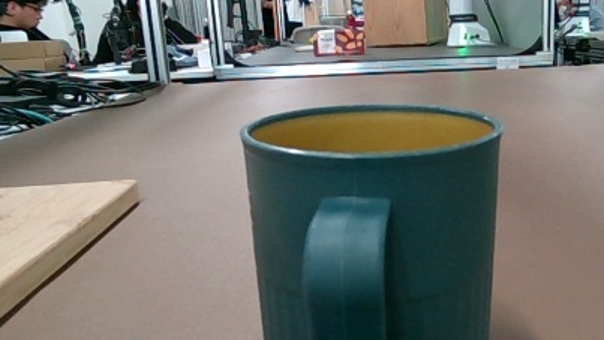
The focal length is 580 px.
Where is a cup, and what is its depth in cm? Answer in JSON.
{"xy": [373, 198], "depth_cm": 14.6}
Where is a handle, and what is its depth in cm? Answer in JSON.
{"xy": [343, 267], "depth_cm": 12.7}
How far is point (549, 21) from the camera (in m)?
2.023
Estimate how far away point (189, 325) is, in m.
0.259
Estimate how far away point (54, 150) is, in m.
0.678
